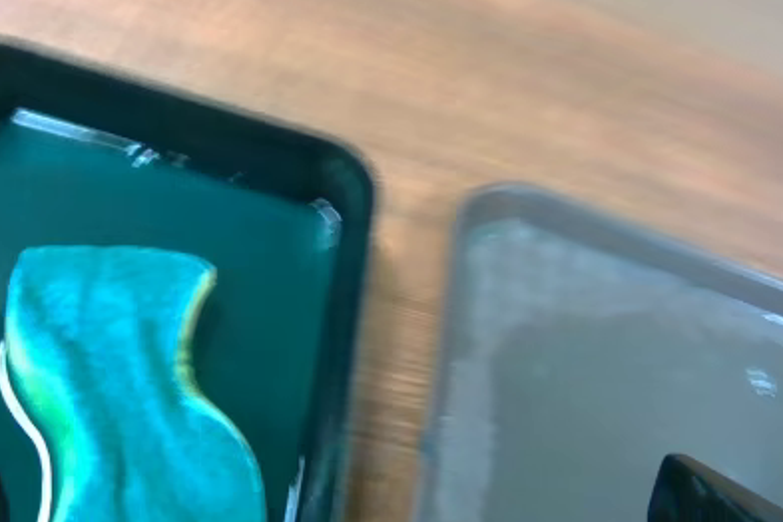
(1) Does the teal sponge at (122, 409) appear on the left or right relative to the tool tip?
Solution: left
(2) Q: how far are the fingertips from the grey tray at (688, 399)?
Solution: 27.3 cm
(3) how much further does the gripper need to advance to be level with the teal sponge at (122, 409)
Solution: 9.1 cm
